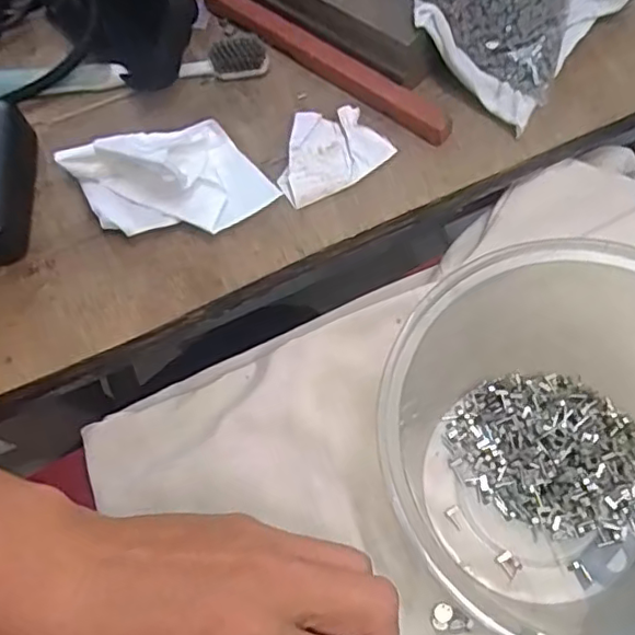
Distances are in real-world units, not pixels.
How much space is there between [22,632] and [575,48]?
340 mm

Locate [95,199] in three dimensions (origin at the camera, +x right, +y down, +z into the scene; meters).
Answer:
(-0.097, -0.051, 0.300)

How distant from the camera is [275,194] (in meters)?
0.305

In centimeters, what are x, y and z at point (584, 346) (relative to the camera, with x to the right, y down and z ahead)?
(12.5, 1.4, 29.4)

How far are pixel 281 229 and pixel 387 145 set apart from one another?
64mm

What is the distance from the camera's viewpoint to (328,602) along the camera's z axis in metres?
0.204

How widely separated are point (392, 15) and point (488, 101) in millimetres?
58

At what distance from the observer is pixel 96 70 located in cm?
33.1

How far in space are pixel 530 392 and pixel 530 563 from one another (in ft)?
0.241

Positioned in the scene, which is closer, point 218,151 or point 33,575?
point 33,575

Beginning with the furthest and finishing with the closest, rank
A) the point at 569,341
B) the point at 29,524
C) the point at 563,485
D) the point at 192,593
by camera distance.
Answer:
the point at 569,341 → the point at 563,485 → the point at 29,524 → the point at 192,593

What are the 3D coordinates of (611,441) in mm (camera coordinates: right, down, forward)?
(128, 54, 269)

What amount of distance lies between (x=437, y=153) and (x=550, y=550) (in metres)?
0.185

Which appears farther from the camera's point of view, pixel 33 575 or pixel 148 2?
pixel 148 2

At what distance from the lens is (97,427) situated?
0.295 metres

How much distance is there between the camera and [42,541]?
21.4 centimetres

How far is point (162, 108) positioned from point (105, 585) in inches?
8.89

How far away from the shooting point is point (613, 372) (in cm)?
28.7

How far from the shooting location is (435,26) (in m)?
0.297

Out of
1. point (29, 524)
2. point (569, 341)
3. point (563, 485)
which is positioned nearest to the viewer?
point (29, 524)

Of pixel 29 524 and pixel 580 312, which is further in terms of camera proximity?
pixel 580 312

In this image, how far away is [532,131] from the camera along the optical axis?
30.5 cm

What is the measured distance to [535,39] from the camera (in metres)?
0.302
